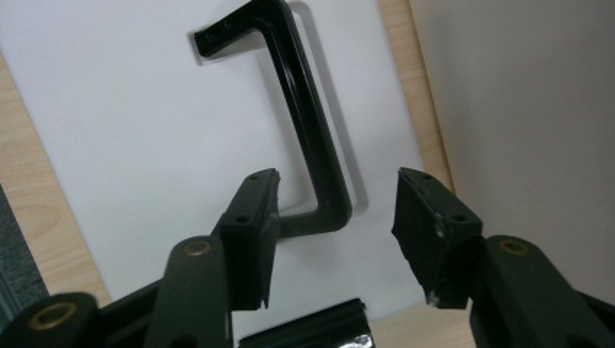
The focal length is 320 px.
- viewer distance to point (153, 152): 15.1 centimetres
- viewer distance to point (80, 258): 17.7 centimetres
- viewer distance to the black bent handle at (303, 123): 13.4 centimetres
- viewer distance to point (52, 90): 14.2 centimetres
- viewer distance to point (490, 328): 6.4 centimetres
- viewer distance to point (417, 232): 8.7 centimetres
